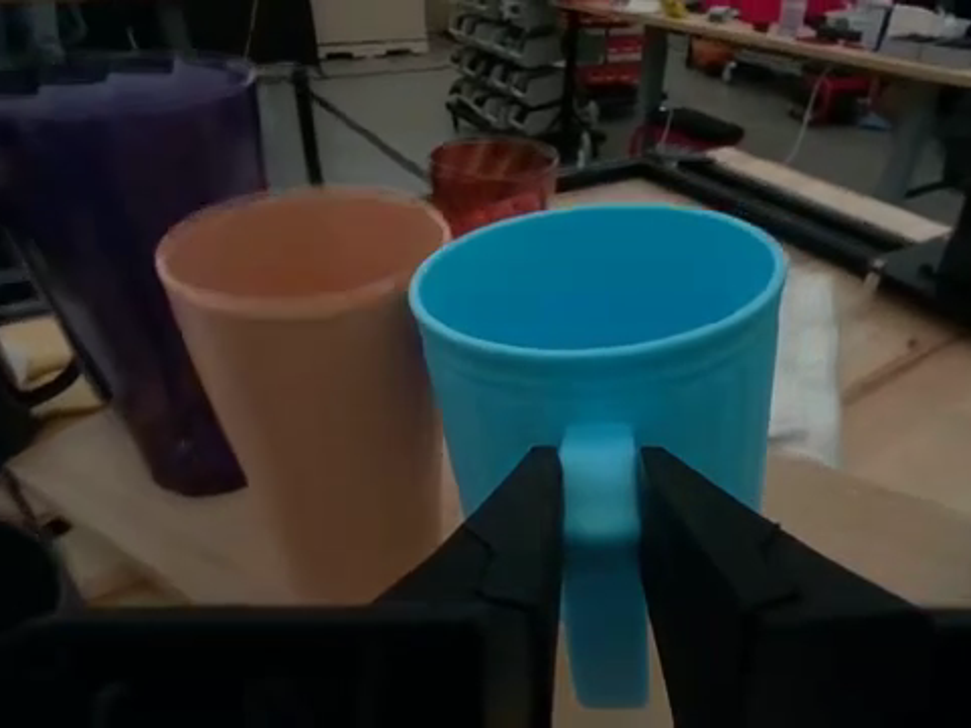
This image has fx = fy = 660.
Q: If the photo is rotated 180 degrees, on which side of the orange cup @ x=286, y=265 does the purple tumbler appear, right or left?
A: Right.
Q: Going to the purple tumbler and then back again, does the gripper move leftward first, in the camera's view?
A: Yes.
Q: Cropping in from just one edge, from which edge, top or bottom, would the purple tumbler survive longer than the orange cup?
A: Bottom.
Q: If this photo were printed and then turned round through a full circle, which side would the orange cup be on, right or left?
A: Left.
